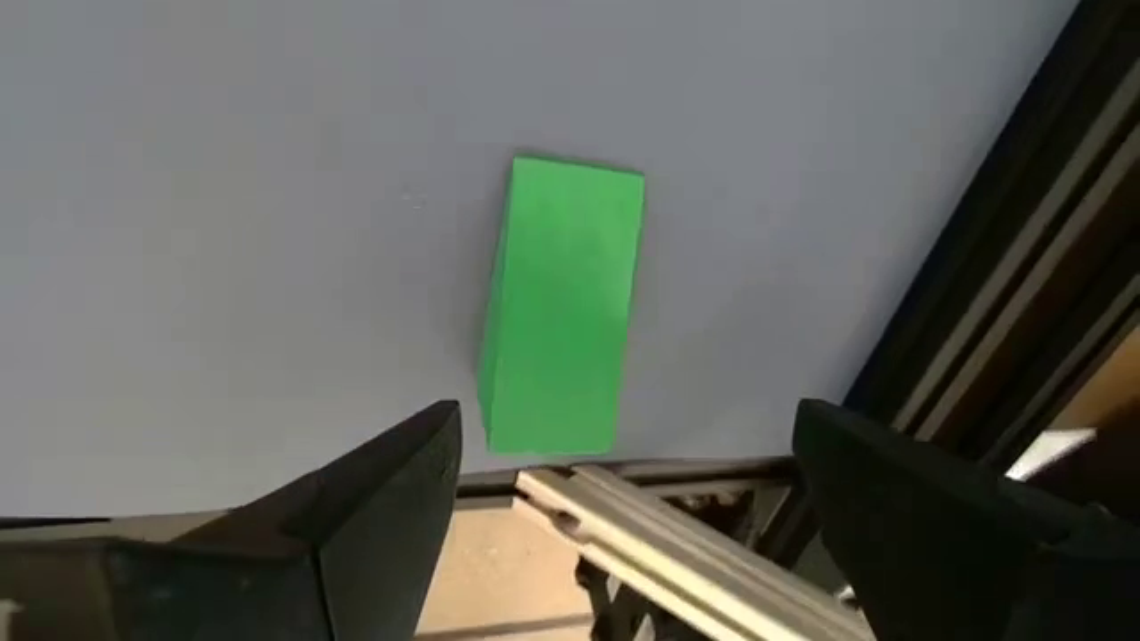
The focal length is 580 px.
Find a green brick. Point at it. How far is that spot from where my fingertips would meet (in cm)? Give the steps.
Where the fingertips would meet: at (628, 420), depth ≈ 10.9 cm
Green brick: at (563, 305), depth ≈ 14.1 cm
Forward = object depth − fingertip depth = 14.1 − 10.9 = 3.2 cm
Right of the fingertips ≈ -1.3 cm
Down from the fingertips ≈ -2.3 cm
Straight-line distance = √(forward² + right² + down²) = √(3.2² + (-1.3)² + (-2.3)²) = 4.1 cm
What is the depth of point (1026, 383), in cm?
19.5
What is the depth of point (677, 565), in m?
0.184
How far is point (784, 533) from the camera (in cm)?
22.2
